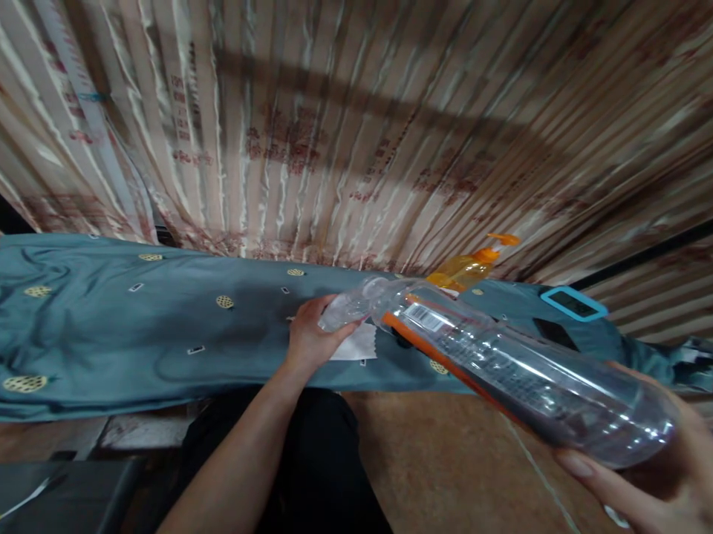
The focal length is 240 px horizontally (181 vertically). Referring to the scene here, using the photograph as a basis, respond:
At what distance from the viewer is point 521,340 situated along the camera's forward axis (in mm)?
197

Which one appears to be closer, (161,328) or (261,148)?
(161,328)

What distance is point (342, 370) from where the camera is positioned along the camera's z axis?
39.8 centimetres

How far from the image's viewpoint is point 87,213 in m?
0.789

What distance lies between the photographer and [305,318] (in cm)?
29.9

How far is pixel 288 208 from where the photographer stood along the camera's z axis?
87.2cm

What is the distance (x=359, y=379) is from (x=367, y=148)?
0.832 metres

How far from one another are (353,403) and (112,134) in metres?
1.251

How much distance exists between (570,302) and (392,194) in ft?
2.453

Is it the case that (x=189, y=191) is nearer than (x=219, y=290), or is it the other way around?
(x=219, y=290)

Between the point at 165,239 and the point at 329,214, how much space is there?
0.739 meters

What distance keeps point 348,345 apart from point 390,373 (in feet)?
0.317

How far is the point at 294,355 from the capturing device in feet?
0.907

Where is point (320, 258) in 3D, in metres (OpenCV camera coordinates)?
(-0.158, -0.047, 1.006)

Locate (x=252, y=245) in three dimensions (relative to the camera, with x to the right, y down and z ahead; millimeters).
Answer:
(-430, -118, 937)

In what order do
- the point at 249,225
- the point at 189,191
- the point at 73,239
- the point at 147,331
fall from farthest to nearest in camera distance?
the point at 249,225, the point at 189,191, the point at 73,239, the point at 147,331

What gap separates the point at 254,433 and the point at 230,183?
2.864ft

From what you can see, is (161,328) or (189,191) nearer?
(161,328)

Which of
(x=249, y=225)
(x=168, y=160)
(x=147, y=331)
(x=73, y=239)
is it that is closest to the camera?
(x=147, y=331)

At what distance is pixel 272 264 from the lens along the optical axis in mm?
542

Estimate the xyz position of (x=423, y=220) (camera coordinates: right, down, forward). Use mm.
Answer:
(248, -235, 957)

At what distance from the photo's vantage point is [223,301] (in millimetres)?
424

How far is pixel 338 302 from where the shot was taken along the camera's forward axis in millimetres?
360
